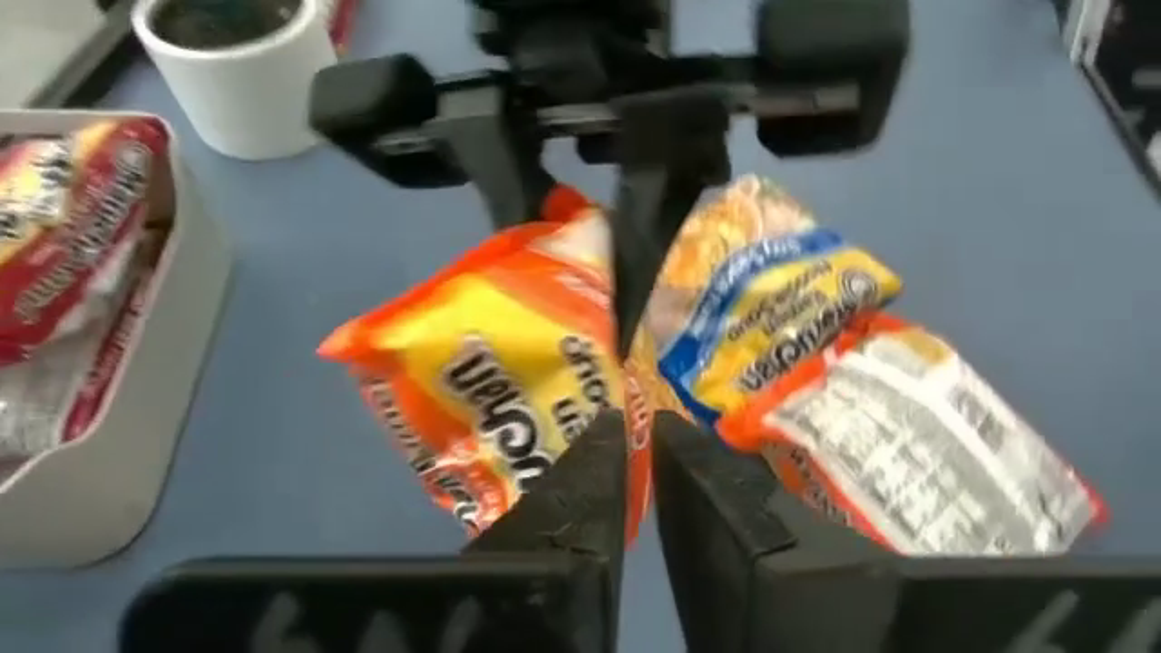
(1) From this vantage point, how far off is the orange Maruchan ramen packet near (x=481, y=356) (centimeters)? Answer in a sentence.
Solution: The range from the camera to the orange Maruchan ramen packet near (x=481, y=356) is 13.6 cm.
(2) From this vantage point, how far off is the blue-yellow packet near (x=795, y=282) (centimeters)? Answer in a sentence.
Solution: The range from the camera to the blue-yellow packet near (x=795, y=282) is 29.6 cm.
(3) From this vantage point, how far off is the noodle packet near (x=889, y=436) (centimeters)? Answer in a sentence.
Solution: The range from the camera to the noodle packet near (x=889, y=436) is 24.7 cm.
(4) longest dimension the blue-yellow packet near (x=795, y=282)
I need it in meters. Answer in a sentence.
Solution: Judging from the image, the blue-yellow packet near (x=795, y=282) is about 0.122 m long.
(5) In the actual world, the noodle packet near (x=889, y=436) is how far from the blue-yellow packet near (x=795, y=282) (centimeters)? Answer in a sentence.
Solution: The straight-line distance between the noodle packet near (x=889, y=436) and the blue-yellow packet near (x=795, y=282) is 8.8 cm.
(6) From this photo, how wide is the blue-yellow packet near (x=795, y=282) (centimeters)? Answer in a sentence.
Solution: The estimated width of the blue-yellow packet near (x=795, y=282) is 6.4 cm.
